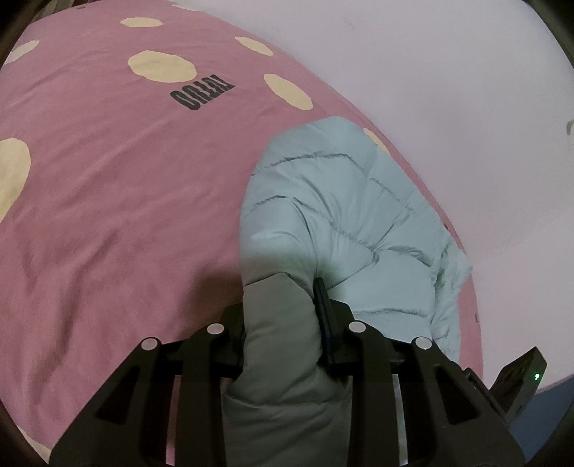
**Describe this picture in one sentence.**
A dark gripper with bolted fingers is at a crumpled pale cloth, which lies over a pink surface with cream spots.

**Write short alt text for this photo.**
Black gripper fingers at a bunched-up whitish cloth on pink spotted fabric.

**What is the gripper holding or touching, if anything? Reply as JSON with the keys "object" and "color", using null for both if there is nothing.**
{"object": "cloth", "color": "white"}

**Estimate the distance between the camera and the point at 430,72. Give it in cm. Reply in plain English.**
Judging by eye, the point at 430,72 is 42.7 centimeters from the camera.

**closest to cam between point 237,212 and point 252,113? Reply in plain English.**
Measured from the camera, the closer of point 237,212 and point 252,113 is point 237,212.

**What's the z-distance of point 167,191 from the camera? Give it in cm. Reply in plain English.**
The camera sees point 167,191 at a depth of 12.7 centimeters.

